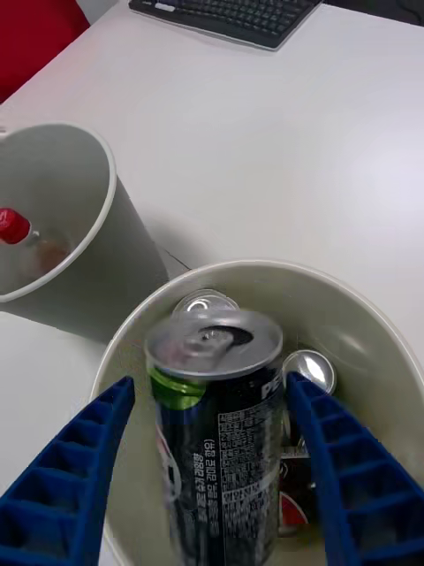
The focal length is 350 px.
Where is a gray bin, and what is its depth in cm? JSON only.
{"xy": [88, 266], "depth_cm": 30.8}
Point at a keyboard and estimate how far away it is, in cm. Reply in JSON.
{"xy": [230, 13], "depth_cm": 72.9}
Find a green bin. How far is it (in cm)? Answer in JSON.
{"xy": [354, 301], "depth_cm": 22.6}
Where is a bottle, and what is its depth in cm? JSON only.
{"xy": [13, 225], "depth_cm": 34.5}
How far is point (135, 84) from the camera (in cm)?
72.5
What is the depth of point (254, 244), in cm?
50.9
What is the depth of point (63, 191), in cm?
43.4
